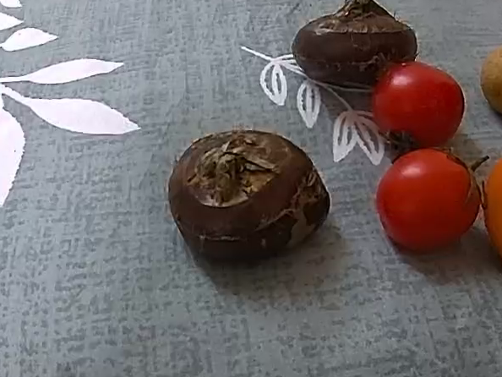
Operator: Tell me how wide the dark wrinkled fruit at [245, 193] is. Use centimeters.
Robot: about 3.9 centimeters
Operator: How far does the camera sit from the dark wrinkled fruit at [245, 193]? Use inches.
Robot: about 4.9 inches
